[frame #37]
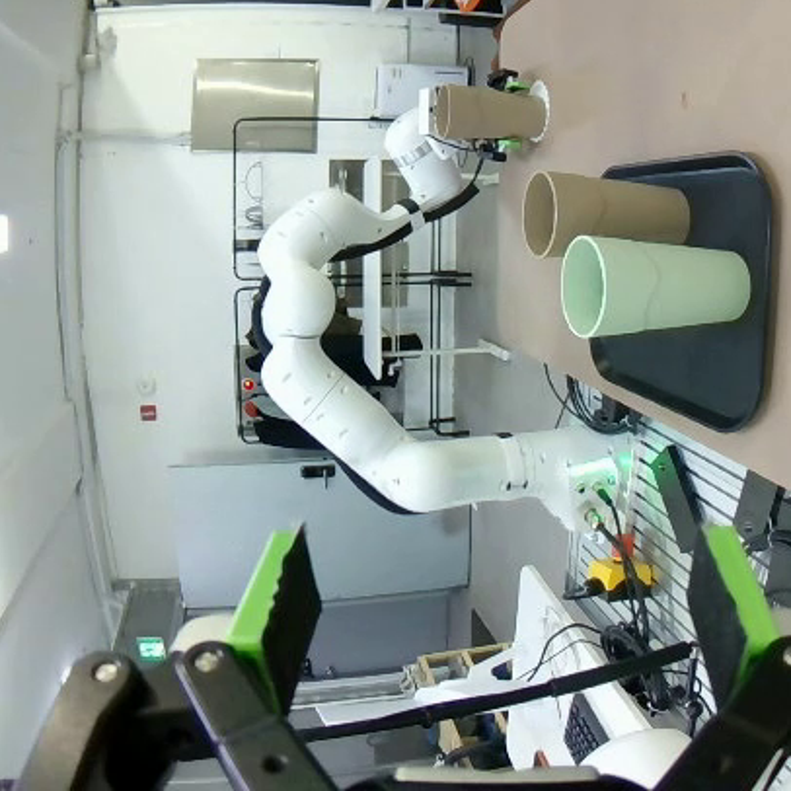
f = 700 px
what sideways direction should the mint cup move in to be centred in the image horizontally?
left
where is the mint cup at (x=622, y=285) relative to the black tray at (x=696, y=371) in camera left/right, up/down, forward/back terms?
left by 11.4 centimetres / up by 7.7 centimetres / back by 14.4 centimetres
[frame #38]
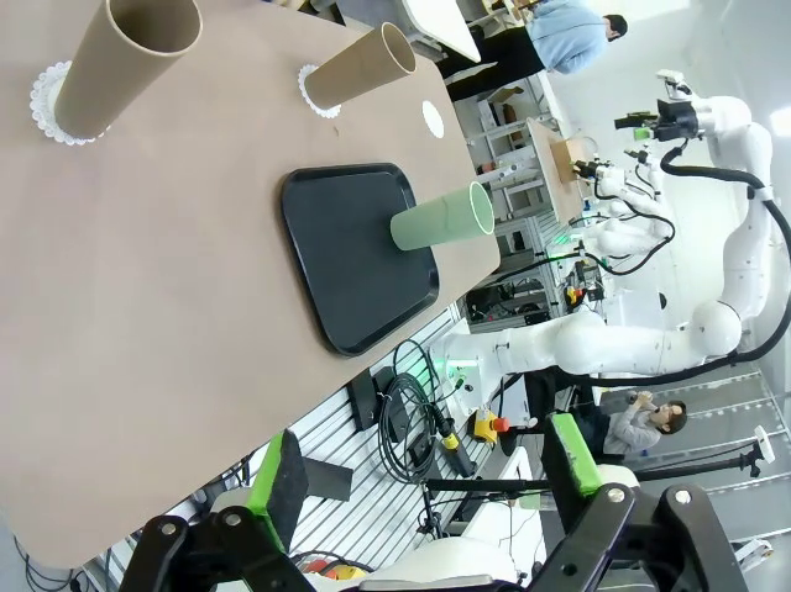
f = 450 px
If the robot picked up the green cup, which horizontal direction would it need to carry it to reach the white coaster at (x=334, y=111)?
left
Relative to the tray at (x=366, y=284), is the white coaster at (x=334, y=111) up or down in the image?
up
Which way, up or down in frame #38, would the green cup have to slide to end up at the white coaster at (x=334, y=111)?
up
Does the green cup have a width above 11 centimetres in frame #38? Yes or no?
no
